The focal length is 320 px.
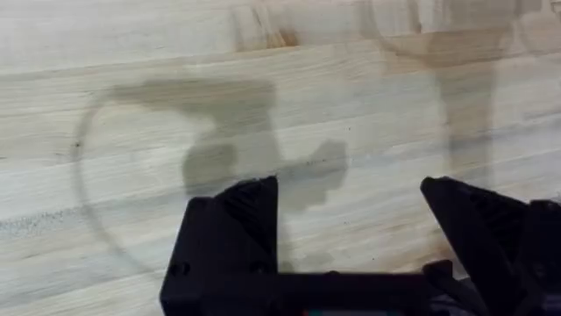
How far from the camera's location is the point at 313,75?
0.378m

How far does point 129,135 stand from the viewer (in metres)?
0.337

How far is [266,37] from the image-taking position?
1.176ft

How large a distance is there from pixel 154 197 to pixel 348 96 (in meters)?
0.256

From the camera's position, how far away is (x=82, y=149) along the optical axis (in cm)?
32.8

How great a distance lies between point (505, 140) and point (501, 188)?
2.78 inches

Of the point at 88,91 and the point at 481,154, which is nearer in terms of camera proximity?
the point at 88,91

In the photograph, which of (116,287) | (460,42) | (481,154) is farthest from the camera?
(481,154)

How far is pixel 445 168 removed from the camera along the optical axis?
17.49 inches

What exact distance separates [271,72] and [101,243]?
0.871ft

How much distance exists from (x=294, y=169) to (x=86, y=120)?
0.230 meters

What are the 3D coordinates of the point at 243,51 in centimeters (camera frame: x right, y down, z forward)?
(-3.8, -12.2, 35.4)

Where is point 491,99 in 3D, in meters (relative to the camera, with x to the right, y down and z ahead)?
(0.299, -0.086, 0.447)

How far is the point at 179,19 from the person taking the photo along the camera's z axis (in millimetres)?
333

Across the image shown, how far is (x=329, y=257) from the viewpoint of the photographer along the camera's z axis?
418mm

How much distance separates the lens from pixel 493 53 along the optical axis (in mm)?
438

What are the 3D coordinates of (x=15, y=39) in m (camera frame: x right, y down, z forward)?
(-0.247, -0.115, 0.301)

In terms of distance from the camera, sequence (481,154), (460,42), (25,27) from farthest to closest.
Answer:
(481,154) > (460,42) > (25,27)

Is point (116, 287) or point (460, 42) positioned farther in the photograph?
point (460, 42)

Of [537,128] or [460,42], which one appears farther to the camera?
[537,128]

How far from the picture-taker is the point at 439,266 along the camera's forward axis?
1.514 ft

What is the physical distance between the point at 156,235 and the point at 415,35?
0.397 metres

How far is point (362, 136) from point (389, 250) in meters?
0.165
